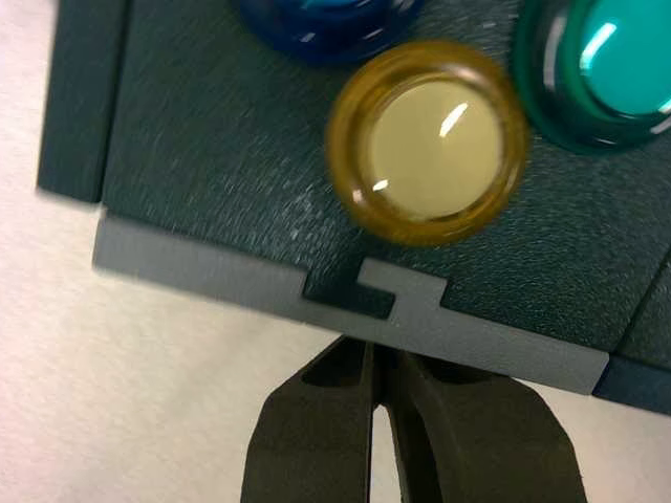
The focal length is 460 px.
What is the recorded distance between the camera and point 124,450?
0.192 metres

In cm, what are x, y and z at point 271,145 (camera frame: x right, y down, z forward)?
(-1.1, -1.8, 7.7)

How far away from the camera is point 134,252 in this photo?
83 millimetres

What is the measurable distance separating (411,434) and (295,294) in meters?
0.048

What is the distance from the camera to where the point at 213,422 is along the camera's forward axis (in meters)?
0.190

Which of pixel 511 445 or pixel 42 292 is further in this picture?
pixel 42 292

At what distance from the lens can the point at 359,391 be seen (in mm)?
86

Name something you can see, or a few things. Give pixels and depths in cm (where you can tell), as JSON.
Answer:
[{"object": "grey edge strip", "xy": [219, 274], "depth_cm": 8.4}, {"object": "yellow button", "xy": [428, 141]}, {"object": "green button", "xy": [627, 64]}]

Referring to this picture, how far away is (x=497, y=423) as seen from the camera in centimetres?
7.3

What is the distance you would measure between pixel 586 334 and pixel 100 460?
0.197 m

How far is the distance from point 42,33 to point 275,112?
0.119 m

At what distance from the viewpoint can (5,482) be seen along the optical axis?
195 millimetres

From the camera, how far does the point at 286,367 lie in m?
0.183

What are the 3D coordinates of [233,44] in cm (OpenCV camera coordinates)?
(-1.6, -3.3, 7.2)

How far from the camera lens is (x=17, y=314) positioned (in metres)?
0.173

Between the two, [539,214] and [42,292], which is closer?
[539,214]

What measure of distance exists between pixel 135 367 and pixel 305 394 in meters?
0.123
